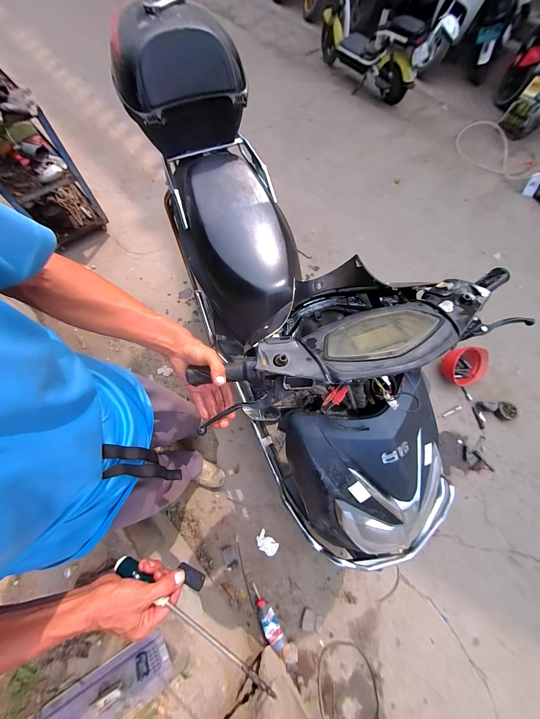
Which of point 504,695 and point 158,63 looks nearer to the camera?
point 158,63

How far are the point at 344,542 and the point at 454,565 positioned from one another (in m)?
0.874

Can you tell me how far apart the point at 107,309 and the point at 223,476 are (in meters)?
1.060

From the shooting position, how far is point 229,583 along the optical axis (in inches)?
43.80

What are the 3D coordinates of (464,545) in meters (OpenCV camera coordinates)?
(0.889, 0.853, 1.159)

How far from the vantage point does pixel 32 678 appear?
0.649 meters

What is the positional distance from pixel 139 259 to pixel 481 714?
273.1cm

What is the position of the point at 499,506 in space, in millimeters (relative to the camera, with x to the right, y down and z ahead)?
(1107, 712, 1221)

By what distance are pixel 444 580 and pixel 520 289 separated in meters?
1.928

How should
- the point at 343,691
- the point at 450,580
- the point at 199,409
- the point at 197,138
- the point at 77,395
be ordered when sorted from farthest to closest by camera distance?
1. the point at 450,580
2. the point at 343,691
3. the point at 197,138
4. the point at 199,409
5. the point at 77,395

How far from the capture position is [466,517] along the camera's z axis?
1.201 m

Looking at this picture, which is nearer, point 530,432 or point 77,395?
point 77,395

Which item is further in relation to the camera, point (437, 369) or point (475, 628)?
point (437, 369)

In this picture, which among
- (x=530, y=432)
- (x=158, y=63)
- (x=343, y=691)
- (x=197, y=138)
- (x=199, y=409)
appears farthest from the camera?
(x=530, y=432)

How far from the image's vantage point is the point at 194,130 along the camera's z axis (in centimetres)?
86.2

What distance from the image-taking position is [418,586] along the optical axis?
110.4 cm

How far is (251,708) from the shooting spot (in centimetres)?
66.1

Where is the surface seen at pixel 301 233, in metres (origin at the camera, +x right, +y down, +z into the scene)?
(0.228, -0.918, 1.841)

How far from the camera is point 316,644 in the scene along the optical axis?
1.052m

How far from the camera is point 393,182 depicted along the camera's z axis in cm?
223.2

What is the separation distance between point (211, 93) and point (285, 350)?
919 millimetres

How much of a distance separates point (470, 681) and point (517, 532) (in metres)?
0.614

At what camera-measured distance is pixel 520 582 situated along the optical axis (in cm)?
109.9
